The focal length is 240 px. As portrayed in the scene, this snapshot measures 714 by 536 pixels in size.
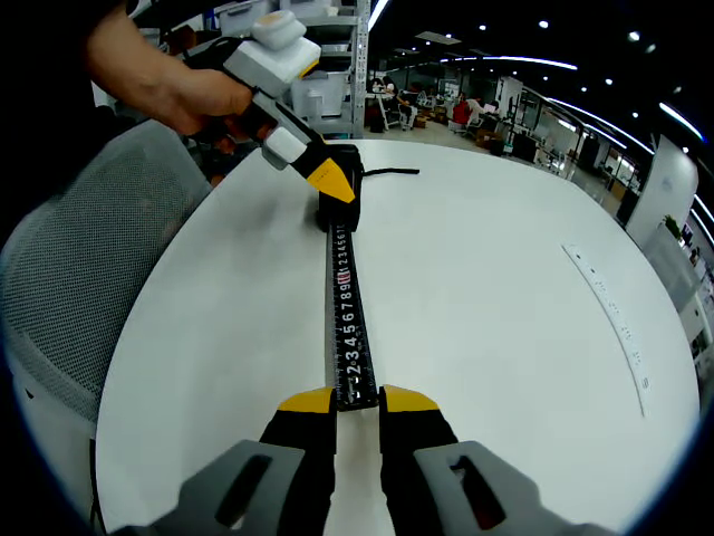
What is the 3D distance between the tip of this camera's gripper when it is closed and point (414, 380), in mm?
40

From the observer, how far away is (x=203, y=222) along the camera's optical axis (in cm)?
27.1

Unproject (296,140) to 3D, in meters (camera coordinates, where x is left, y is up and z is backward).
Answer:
(0.055, 0.116, -0.172)

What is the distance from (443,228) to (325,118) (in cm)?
106.8

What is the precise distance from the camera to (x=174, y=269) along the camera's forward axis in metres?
0.207

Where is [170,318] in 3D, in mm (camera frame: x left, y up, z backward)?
(177, -39, -164)

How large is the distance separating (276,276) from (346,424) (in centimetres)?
14.1

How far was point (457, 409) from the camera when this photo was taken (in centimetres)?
13.1

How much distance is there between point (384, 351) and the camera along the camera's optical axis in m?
0.162

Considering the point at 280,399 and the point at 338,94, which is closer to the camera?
the point at 280,399

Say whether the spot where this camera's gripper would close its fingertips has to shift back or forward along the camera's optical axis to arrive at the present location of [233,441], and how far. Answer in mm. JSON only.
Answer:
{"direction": "back", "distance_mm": 18}

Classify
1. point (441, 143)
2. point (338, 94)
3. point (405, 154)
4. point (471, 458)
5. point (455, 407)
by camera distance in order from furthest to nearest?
1. point (441, 143)
2. point (338, 94)
3. point (405, 154)
4. point (455, 407)
5. point (471, 458)

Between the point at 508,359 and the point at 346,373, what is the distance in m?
0.130

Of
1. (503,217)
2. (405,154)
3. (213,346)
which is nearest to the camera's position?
(213,346)

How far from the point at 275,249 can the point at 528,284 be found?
0.276m

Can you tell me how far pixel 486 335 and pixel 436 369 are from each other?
5.6cm

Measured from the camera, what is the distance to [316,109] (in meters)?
0.910

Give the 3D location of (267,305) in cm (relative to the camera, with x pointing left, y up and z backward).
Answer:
(7.8, -2.4, -18.4)

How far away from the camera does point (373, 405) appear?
114mm

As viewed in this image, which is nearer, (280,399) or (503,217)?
(280,399)

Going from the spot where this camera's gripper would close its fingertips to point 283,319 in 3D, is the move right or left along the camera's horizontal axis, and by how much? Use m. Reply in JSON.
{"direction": "left", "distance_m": 0.064}

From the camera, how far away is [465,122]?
3.682 metres

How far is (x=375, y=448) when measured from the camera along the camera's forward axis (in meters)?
0.114

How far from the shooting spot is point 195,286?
194 mm

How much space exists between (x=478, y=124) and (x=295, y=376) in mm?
5225

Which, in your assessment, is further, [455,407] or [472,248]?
[472,248]

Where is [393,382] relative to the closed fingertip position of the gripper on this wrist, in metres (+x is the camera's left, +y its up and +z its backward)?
(-0.018, -0.009, -0.020)
